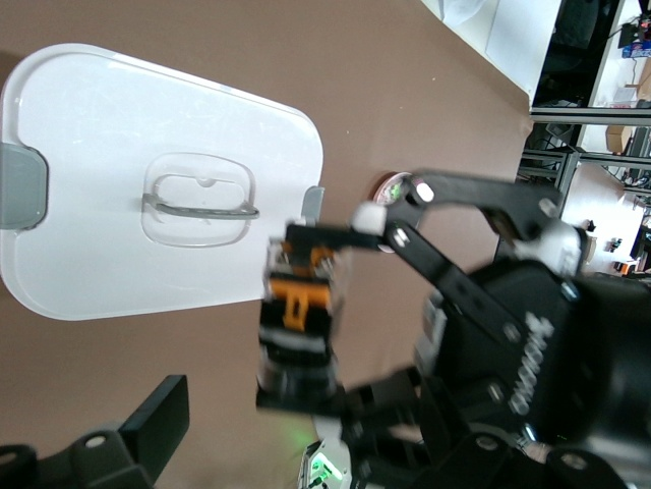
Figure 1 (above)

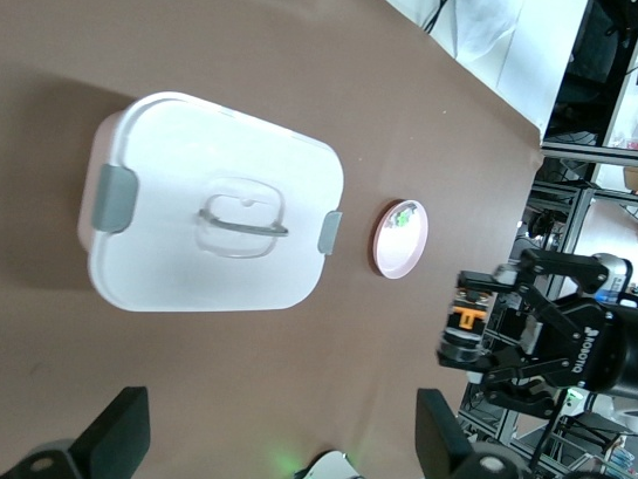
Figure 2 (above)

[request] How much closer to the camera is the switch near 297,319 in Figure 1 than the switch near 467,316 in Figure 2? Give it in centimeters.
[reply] 18.4
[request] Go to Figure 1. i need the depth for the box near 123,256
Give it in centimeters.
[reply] 37.0
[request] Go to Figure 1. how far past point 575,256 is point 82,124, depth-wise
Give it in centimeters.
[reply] 15.4
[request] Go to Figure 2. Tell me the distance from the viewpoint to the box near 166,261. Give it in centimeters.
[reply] 49.6
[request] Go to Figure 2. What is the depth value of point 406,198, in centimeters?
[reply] 104.5
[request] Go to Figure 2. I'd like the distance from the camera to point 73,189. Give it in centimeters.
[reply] 55.4
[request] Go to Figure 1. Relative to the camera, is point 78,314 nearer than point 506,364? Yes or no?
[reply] No.
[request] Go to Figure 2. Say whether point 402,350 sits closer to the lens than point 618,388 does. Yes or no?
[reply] No.
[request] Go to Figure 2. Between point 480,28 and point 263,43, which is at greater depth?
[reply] point 480,28
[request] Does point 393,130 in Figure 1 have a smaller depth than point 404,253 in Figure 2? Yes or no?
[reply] Yes.
